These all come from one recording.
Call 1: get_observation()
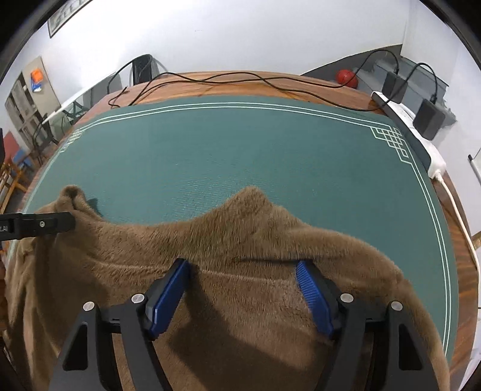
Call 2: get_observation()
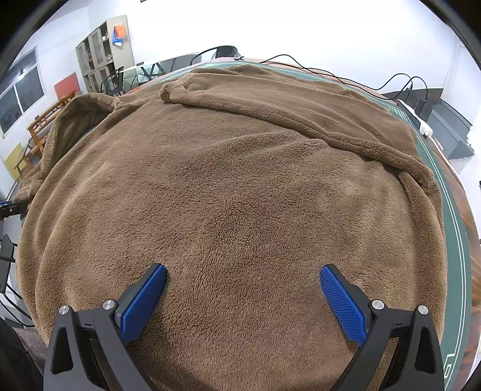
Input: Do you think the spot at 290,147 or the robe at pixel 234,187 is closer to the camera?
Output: the robe at pixel 234,187
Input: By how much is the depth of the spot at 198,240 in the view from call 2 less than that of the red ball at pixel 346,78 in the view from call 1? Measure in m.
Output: 0.970 m
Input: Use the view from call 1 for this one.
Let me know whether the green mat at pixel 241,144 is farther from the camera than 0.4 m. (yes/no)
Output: no
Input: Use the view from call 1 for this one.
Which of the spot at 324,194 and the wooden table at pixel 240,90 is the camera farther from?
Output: the wooden table at pixel 240,90
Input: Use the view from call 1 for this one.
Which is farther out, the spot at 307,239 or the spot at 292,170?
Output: the spot at 292,170
